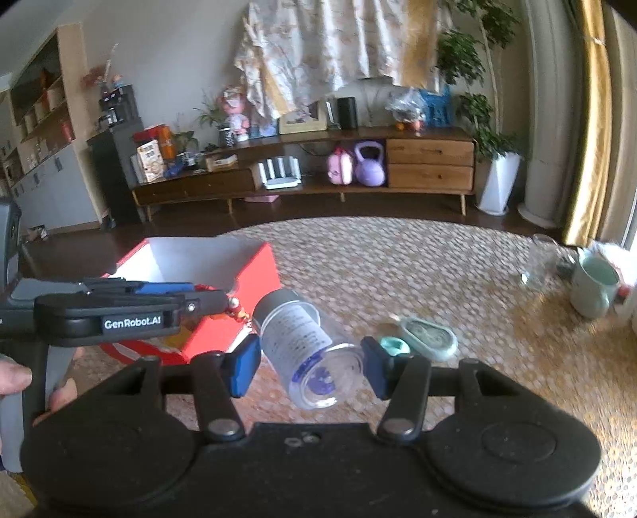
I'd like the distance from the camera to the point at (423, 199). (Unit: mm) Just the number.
1809
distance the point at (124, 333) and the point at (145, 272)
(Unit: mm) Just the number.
442
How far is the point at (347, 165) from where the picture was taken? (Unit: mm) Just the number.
1652
